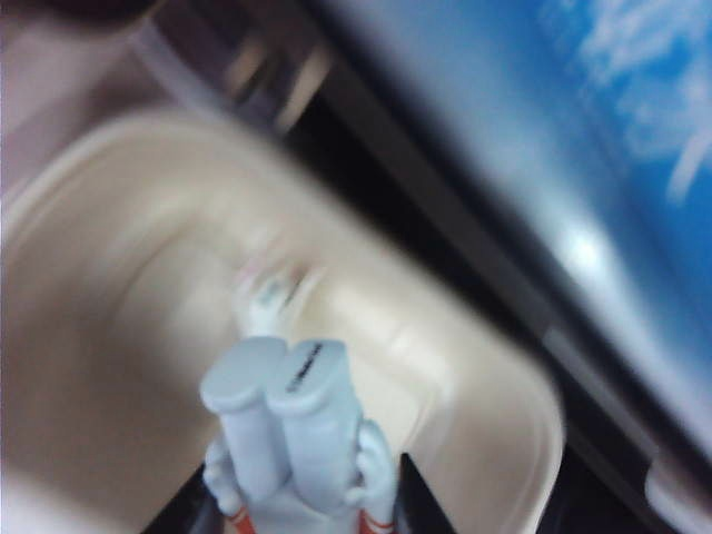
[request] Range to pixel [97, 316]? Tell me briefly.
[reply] It's about 17.9 cm away.
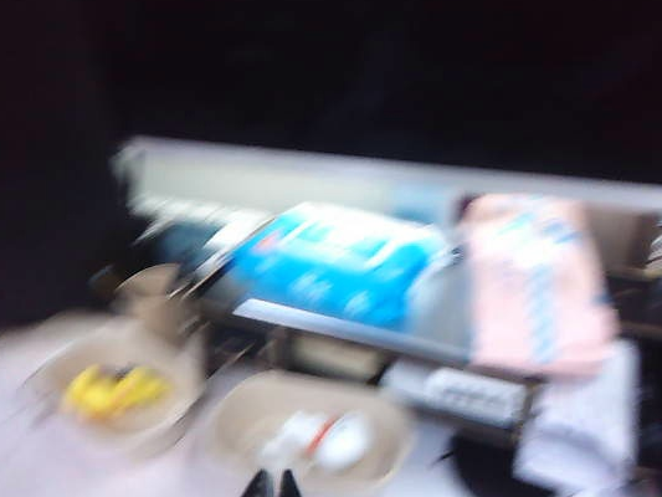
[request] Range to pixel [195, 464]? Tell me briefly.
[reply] It's about 55.3 cm away.
